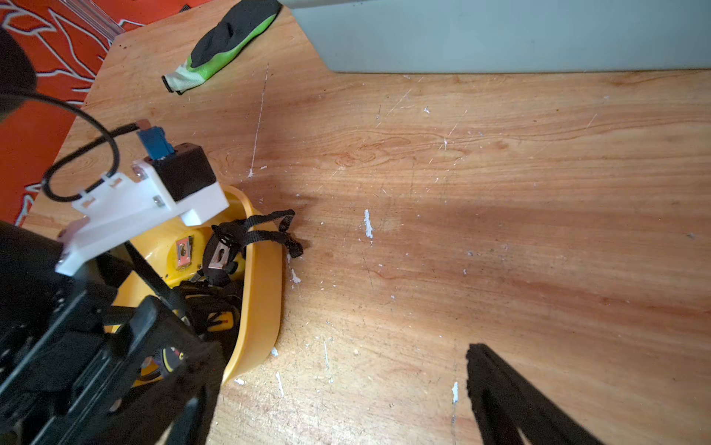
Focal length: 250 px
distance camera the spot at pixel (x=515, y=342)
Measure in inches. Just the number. 7.0
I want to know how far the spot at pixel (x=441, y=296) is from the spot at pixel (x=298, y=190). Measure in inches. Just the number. 7.1
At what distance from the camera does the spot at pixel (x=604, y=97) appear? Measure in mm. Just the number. 204
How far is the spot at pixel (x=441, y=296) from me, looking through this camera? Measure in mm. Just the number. 202
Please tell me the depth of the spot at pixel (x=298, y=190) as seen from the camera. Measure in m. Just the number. 0.285
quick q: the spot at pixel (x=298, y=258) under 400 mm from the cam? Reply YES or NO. YES
